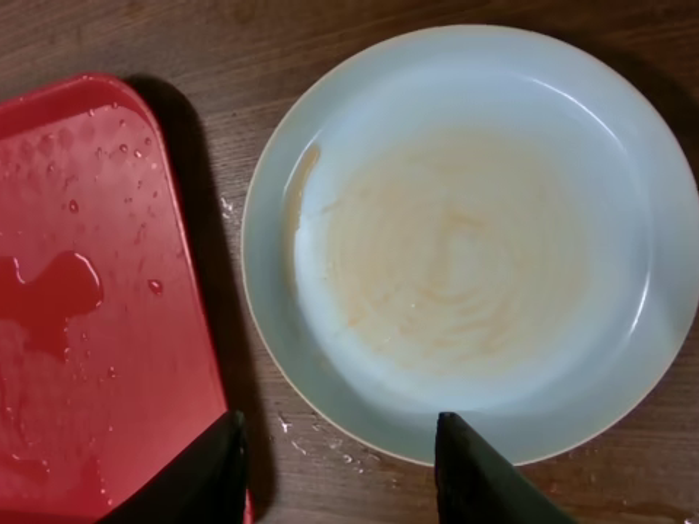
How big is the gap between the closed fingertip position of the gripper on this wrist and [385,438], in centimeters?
14.3

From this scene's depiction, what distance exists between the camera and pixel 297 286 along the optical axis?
240 millimetres

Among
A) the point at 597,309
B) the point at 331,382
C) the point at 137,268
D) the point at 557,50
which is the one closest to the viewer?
the point at 557,50

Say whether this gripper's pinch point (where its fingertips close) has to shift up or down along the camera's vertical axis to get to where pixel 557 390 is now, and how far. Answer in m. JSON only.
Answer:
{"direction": "down", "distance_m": 0.023}

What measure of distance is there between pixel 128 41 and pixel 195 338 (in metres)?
0.168

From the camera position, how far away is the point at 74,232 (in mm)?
284

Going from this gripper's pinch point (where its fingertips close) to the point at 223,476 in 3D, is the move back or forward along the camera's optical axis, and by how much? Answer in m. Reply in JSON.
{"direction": "back", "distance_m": 0.018}

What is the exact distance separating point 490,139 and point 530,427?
129mm

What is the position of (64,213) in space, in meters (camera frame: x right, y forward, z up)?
(-0.174, 0.284, 0.030)

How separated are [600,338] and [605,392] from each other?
0.022 metres

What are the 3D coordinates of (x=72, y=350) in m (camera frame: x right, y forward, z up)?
(-0.182, 0.304, -0.058)

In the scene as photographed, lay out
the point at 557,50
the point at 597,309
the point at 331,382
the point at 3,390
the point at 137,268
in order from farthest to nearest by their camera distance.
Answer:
the point at 3,390
the point at 137,268
the point at 331,382
the point at 597,309
the point at 557,50

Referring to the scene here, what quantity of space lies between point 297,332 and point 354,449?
7.4 centimetres

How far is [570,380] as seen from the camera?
0.689 ft

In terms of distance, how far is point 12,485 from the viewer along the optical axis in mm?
351

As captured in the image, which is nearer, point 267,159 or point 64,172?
point 267,159

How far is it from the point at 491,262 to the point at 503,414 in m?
0.070

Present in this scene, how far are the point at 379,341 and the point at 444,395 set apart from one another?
0.041m

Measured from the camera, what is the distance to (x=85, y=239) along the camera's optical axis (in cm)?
28.3

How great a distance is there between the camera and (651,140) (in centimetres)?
17.3

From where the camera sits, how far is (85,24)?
256mm

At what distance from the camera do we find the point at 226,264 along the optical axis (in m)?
0.259

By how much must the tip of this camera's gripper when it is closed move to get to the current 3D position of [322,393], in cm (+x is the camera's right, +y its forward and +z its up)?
(-1.1, 13.9, -3.1)

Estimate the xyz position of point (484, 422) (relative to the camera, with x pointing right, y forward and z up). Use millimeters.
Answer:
(63, 222, -75)

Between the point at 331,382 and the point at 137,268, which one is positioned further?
the point at 137,268

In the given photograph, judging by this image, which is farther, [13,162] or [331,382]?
[13,162]

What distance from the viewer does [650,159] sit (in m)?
0.176
